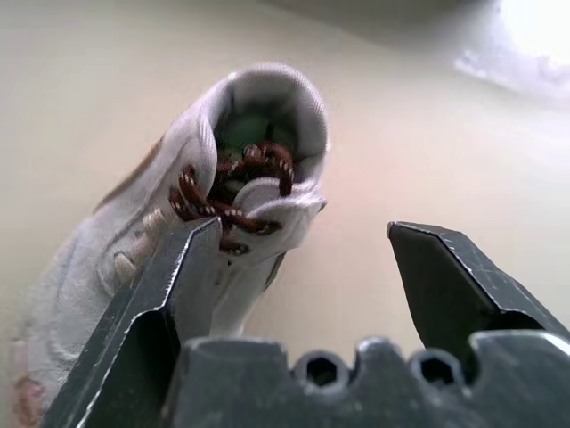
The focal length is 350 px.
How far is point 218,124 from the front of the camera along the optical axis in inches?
5.40

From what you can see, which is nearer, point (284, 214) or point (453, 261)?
point (453, 261)

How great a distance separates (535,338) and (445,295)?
0.020 meters

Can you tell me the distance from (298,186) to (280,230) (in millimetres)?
17

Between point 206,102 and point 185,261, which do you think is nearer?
point 185,261

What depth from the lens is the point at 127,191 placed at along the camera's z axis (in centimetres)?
14.3

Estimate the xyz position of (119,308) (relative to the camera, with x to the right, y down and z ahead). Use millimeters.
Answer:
(-29, 17, 63)

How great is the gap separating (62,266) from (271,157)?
0.092 metres

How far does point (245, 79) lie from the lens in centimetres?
13.4

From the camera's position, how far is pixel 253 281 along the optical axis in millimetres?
147

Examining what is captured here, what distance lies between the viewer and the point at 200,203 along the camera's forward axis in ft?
0.396

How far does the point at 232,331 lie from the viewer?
0.156m

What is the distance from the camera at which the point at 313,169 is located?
13.9cm

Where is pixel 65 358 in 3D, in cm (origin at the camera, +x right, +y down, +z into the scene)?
(-7.7, 5.2, 12.4)

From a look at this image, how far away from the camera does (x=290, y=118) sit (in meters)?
0.137

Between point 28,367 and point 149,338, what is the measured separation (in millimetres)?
100

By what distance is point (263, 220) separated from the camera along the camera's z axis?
120mm

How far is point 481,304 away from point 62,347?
135mm

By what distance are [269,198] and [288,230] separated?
13mm

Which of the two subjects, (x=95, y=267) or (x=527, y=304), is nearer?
(x=527, y=304)

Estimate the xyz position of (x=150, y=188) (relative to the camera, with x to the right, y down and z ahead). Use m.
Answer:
(-0.048, -0.009, 0.131)
